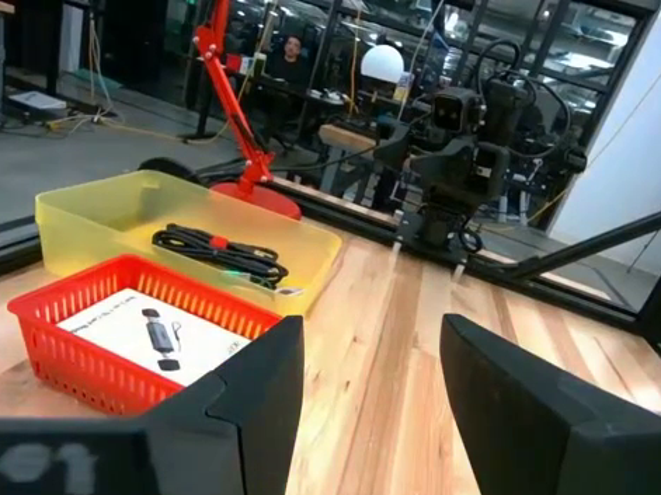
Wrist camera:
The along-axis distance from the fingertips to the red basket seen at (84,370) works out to 0.137 m.
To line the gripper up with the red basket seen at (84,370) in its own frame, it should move 0.163 m to the left and 0.103 m down.
